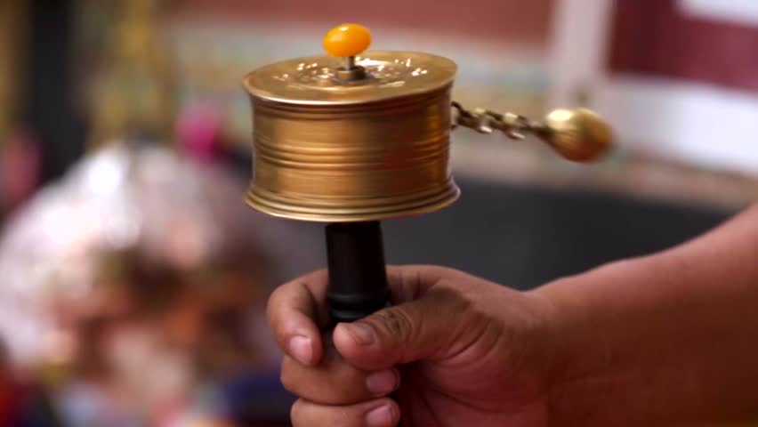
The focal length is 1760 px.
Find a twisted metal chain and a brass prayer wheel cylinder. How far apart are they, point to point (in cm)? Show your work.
Twisted metal chain: pixel (495, 122), depth ≈ 64.9 cm
Brass prayer wheel cylinder: pixel (351, 138), depth ≈ 60.2 cm
Offset across the image ≈ 5.3 cm
Depth offset = 64.9 - 60.2 = 4.7 cm
Distance = √(offset across the image² + depth offset²) = √(5.3² + 4.7²) = 7.1 cm
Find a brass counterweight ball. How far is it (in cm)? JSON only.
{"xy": [577, 134], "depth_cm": 64.3}
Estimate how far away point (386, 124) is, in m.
0.603
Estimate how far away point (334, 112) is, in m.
0.598
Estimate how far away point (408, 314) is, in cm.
66.4
